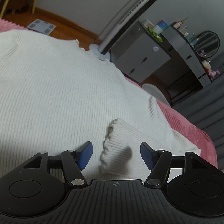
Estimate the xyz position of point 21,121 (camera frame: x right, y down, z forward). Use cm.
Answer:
(-8.9, 0.9, 10.4)

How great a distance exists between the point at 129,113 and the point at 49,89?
0.131 meters

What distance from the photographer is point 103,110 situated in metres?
0.181

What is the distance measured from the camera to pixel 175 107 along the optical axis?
5.648ft

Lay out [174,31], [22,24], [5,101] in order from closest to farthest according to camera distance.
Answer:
1. [5,101]
2. [22,24]
3. [174,31]

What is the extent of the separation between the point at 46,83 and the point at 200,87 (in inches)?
74.49

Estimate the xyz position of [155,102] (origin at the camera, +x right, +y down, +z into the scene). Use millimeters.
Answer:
(103, -23, 298)

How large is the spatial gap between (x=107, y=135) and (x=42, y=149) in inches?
3.29

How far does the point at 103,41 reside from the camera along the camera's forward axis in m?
1.182

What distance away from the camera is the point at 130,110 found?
221 millimetres

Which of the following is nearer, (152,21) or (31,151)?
(31,151)

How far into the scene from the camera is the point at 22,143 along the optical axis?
0.096 meters

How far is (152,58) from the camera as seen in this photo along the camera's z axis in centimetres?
111.7

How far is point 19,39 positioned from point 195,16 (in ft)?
5.474

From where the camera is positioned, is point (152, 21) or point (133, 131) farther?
point (152, 21)

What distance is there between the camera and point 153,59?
1.122 m

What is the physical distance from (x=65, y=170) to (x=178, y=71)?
2.029 metres

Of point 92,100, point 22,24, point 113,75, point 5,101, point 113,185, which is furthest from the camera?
point 22,24

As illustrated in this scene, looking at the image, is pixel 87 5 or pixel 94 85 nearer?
pixel 94 85

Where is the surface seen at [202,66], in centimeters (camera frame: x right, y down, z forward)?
(104.5, -53.4, 115.5)

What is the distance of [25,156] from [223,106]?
5.778 feet

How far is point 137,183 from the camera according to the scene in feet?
0.195

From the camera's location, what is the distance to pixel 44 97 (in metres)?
0.132
